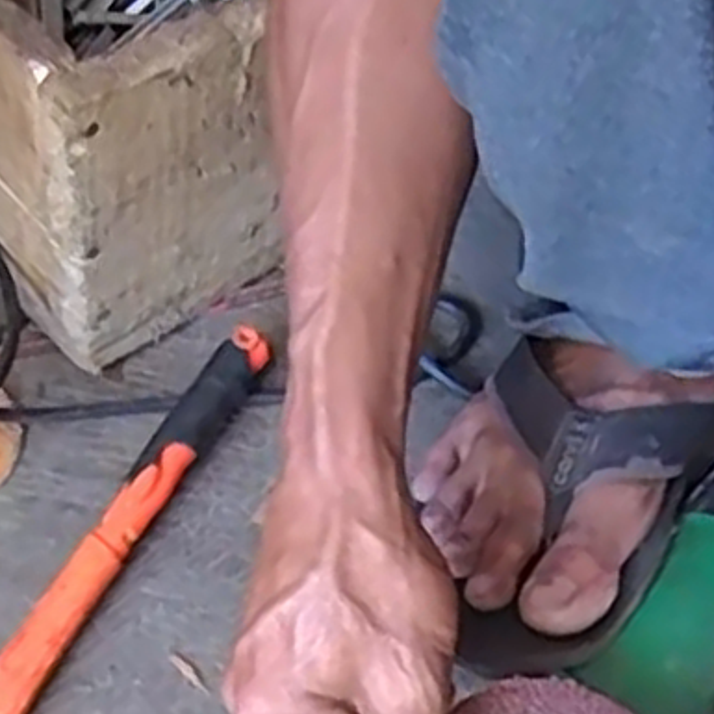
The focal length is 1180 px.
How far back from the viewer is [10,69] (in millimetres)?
462

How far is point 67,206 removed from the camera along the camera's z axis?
0.482 m

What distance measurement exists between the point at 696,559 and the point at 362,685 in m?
0.187

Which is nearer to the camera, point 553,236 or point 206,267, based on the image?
point 553,236

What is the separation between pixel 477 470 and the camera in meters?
0.525

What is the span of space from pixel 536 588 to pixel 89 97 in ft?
0.838

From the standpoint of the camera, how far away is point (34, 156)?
0.485m

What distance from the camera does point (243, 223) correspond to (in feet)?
1.889

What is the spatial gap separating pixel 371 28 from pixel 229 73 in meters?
0.133

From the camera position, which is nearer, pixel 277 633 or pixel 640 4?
pixel 640 4

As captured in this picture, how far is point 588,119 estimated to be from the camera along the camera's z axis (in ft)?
0.958

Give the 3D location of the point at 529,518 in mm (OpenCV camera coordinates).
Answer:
(70, 66, 493)

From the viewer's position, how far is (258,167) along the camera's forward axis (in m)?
0.553

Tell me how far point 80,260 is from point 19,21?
0.103 metres

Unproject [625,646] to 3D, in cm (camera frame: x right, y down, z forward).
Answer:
(10.0, 10.9, 45.7)

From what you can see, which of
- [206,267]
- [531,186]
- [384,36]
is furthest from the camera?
[206,267]

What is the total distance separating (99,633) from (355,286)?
211 mm

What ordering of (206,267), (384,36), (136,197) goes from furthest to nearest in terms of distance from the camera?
(206,267) > (136,197) > (384,36)

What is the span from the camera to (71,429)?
21.74 inches

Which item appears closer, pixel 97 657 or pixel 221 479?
pixel 97 657

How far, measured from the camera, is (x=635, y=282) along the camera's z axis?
15.71 inches

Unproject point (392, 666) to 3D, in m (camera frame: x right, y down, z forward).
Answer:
(0.010, 0.092, 0.354)

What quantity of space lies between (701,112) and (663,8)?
38 mm
